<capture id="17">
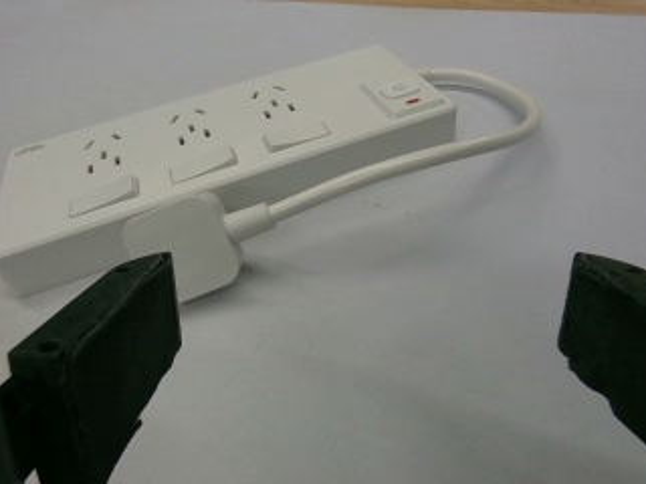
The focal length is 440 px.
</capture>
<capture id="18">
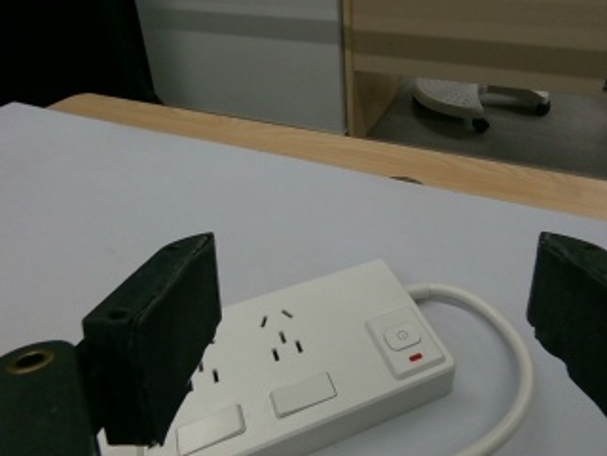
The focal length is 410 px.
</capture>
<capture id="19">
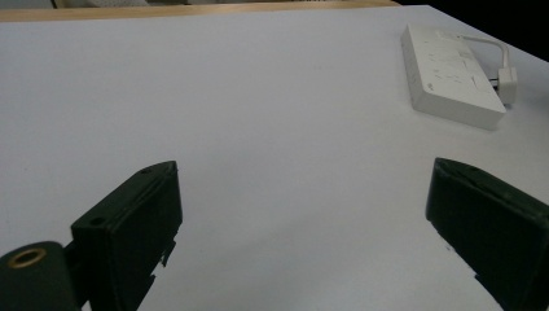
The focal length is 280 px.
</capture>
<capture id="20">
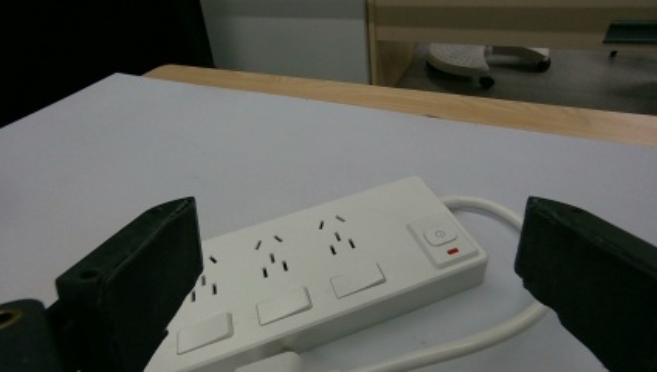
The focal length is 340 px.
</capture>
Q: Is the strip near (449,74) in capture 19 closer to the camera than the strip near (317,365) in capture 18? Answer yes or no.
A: No.
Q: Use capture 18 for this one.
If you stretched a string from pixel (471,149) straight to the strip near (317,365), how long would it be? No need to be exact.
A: 150 cm.
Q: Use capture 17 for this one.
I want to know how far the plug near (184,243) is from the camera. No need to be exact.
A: 16 cm.
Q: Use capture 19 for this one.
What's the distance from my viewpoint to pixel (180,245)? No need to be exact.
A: 16 cm.
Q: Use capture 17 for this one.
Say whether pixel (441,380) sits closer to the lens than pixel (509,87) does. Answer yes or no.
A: Yes.
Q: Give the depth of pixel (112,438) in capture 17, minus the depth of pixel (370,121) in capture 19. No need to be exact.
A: -21 cm.
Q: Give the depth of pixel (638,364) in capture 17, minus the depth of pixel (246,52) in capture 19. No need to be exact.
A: -27 cm.
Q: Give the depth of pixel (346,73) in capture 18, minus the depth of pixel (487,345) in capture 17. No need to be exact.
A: 126 cm.
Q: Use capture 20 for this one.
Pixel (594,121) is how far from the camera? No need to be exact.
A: 35 cm.
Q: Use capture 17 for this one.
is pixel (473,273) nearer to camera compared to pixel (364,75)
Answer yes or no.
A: Yes.
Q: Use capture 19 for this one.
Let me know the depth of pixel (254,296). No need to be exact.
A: 15 cm.
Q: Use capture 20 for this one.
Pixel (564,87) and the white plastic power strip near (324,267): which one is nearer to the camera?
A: The white plastic power strip near (324,267).
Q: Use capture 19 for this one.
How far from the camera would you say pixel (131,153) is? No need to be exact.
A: 21 cm.
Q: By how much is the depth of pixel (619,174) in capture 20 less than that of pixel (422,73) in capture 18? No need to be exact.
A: 106 cm.
